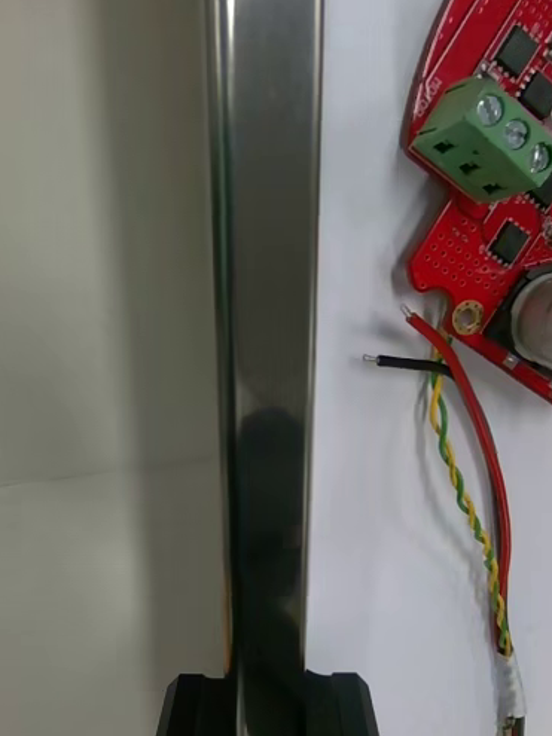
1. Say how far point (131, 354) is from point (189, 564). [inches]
about 2.1 inches
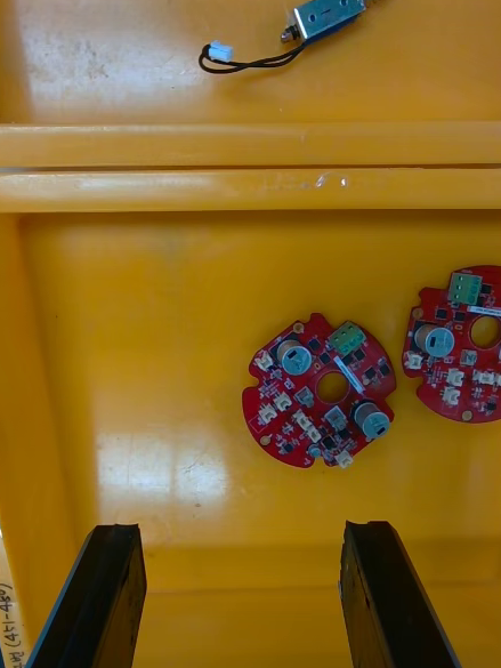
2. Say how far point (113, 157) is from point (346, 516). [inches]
about 10.3 inches
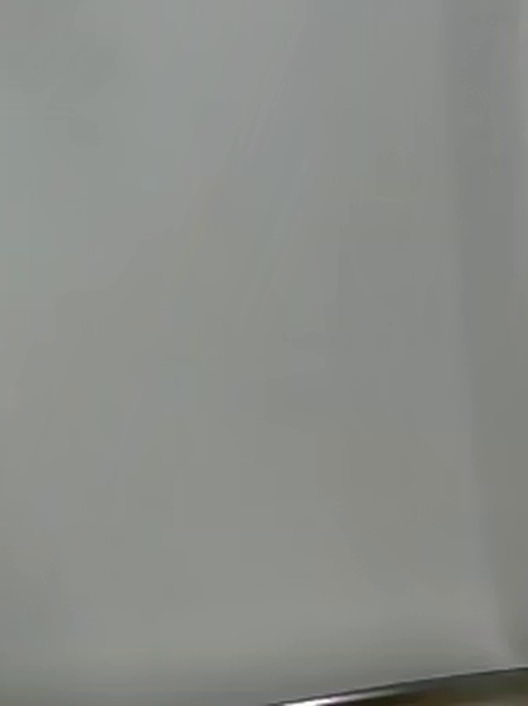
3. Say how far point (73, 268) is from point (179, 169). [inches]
about 1.3 inches
